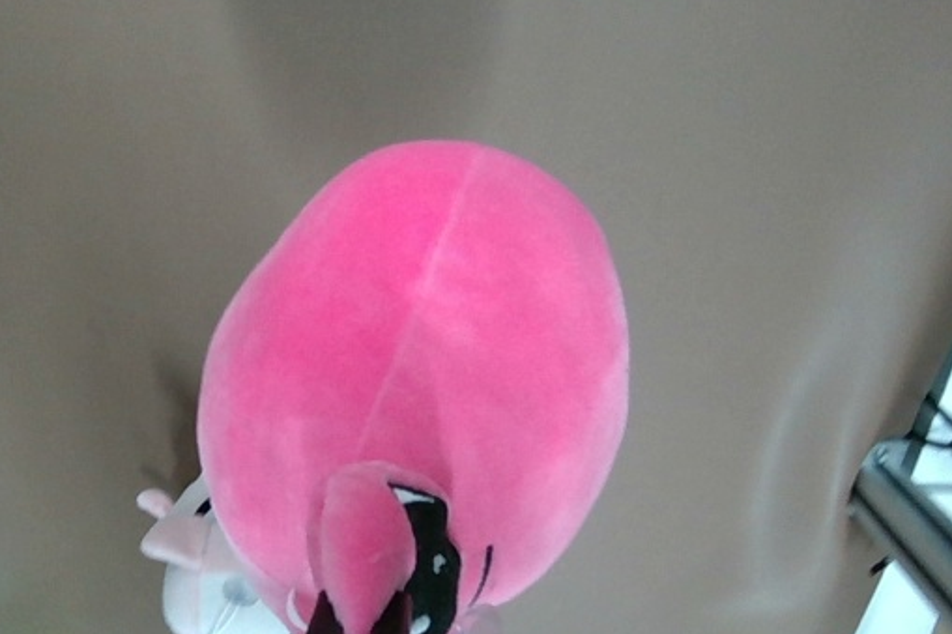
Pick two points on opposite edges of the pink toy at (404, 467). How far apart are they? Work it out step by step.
Real size ≈ 12.7 cm
Endpoints: (218, 327), (545, 572)
Size in pixels = sqrt((545 - 218)^2 + (572 - 327)^2) = 409 px
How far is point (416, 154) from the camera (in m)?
0.227
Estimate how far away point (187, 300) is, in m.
0.563
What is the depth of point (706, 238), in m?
0.523
